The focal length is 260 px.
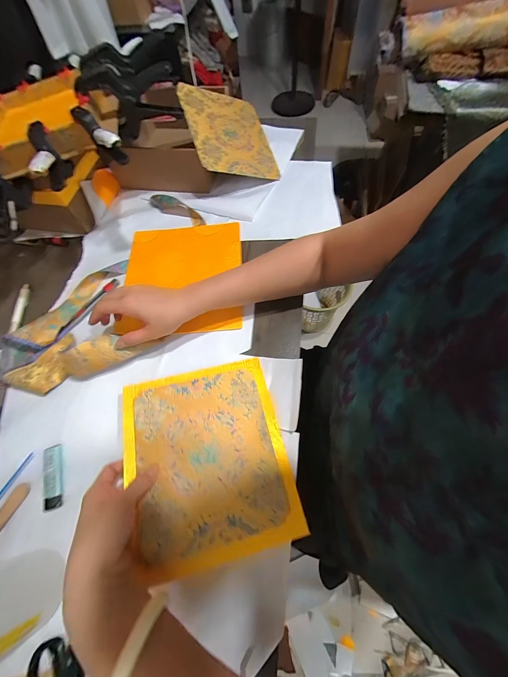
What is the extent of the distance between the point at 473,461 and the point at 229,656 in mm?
344

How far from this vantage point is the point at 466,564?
0.15 m

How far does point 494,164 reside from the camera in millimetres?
181

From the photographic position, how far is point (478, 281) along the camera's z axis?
0.556 feet

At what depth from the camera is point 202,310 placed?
1.277 ft

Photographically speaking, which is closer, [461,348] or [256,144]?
[461,348]

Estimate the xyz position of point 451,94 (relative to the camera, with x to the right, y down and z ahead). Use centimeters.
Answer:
(53.4, -65.7, 70.1)

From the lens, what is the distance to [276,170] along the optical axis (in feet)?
1.98

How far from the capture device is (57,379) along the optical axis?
16.75 inches

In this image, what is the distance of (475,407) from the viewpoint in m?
0.15

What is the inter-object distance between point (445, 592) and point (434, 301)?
18.3cm

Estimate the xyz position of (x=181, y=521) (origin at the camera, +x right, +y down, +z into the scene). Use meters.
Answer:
(-0.084, 0.213, 0.308)

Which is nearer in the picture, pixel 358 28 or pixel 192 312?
pixel 192 312

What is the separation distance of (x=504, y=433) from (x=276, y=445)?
257mm

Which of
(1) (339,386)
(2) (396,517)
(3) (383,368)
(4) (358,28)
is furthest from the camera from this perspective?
(4) (358,28)

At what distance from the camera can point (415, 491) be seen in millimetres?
184

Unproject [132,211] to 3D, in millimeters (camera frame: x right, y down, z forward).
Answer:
(-280, -293, 612)

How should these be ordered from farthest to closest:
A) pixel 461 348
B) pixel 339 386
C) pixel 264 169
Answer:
pixel 264 169 > pixel 339 386 > pixel 461 348

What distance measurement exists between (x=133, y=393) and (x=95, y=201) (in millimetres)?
451

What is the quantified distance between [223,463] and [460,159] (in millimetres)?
410

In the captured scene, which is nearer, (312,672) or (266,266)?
(266,266)

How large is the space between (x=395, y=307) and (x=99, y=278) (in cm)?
50.0

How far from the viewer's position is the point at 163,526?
0.999 ft
